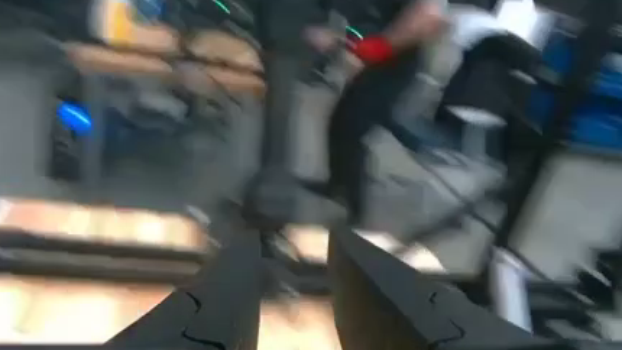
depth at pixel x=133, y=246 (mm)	662
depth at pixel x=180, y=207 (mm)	2149
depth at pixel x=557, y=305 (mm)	802
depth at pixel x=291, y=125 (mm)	601
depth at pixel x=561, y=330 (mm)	809
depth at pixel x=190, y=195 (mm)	2262
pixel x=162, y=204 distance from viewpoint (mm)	2133
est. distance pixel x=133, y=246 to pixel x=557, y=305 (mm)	673
